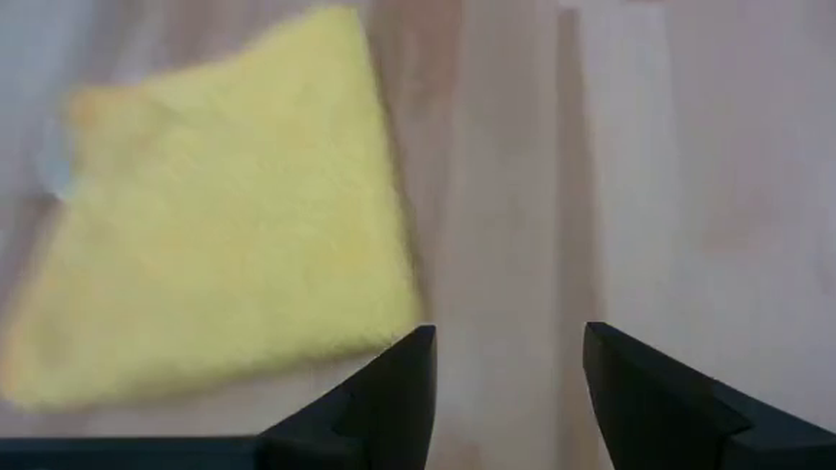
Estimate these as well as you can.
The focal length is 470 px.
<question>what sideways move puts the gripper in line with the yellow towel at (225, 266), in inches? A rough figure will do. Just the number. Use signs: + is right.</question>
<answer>-4</answer>
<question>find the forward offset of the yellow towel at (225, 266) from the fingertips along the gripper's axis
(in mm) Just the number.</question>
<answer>84</answer>
